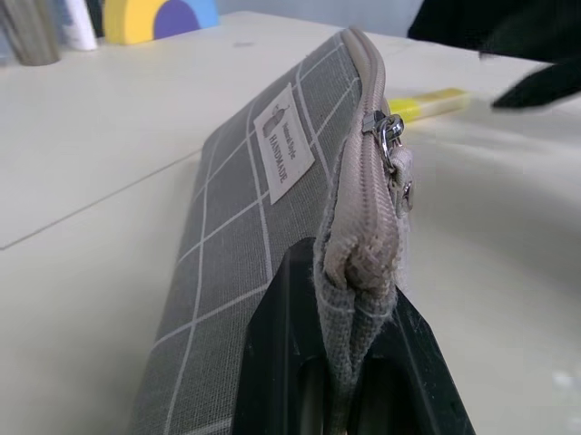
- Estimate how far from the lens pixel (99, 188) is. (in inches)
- 9.5 inches
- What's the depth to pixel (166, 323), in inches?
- 5.7 inches
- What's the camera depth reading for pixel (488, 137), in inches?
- 12.2 inches
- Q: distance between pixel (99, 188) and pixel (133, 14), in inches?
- 16.8 inches
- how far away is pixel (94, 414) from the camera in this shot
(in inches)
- 4.7 inches
